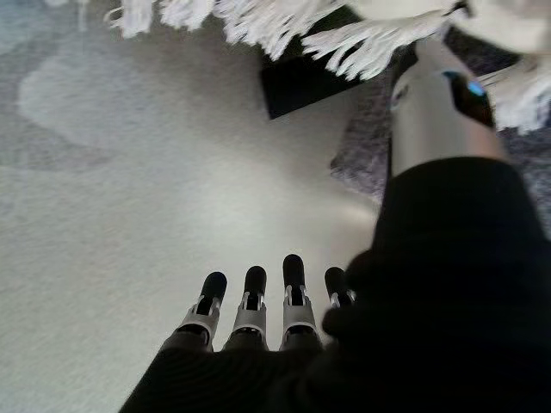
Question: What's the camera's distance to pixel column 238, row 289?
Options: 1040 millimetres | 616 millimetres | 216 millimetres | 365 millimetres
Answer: 616 millimetres

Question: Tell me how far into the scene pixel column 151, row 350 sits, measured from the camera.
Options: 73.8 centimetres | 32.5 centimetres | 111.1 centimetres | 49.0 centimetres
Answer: 49.0 centimetres

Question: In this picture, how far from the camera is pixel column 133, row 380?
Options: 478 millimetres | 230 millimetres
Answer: 478 millimetres

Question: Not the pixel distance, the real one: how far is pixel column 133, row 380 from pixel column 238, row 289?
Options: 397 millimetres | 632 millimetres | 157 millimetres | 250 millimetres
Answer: 250 millimetres

